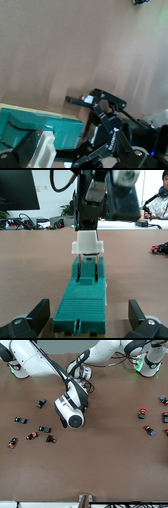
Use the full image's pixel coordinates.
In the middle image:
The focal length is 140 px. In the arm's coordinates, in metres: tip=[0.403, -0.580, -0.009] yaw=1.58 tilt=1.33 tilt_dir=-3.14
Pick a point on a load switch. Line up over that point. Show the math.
Load switch: pixel (84, 301)
Spot straight below the gripper: (89, 306)
Offset right in the picture ≈ -0.003 m
Offset up in the picture ≈ -0.027 m (as if seen from straight overhead; perspective puts the point's pixel above the landing spot)
Picture right, in the arm's axes = (cos(yaw), sin(yaw)) = (cos(1.58), sin(1.58)) = (-0.009, 1.000)
Picture up, in the arm's axes = (-sin(yaw), cos(yaw)) = (-1.000, -0.009)
Move = offset right × picture right + offset up × picture up = -0.003 × (-0.009, 1.000) + (-0.027) × (-1.000, -0.009) = (0.027, -0.003) m
Target = tip + move = (0.403, -0.580) + (0.027, -0.003) = (0.430, -0.583) m
Distance to move = √(0.027² + (-0.003)²) = 0.027 m
Lined up to begin with (within 0.02 m)? 0.027 ≥ 0.02, so no
